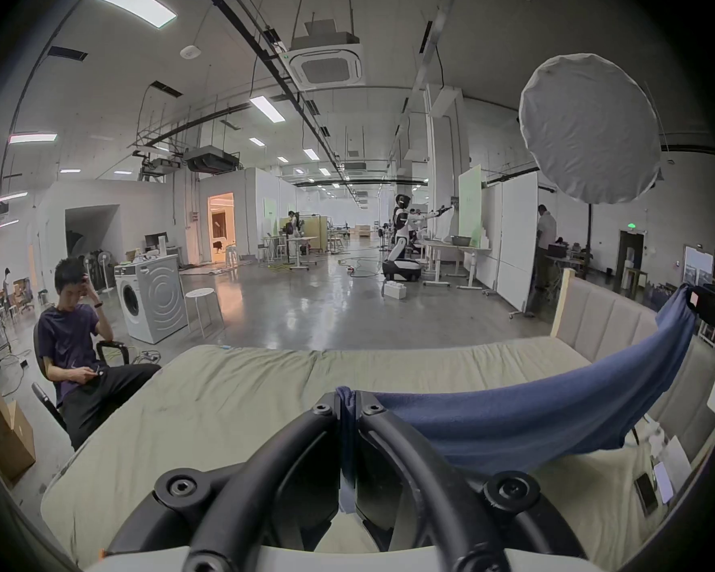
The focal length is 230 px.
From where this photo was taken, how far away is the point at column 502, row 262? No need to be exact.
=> Somewhere near 303 centimetres.
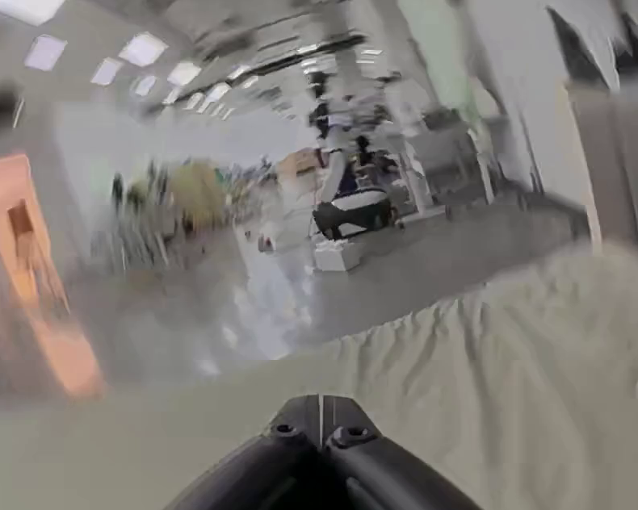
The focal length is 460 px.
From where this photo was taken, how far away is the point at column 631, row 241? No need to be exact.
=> Somewhere near 79 centimetres.
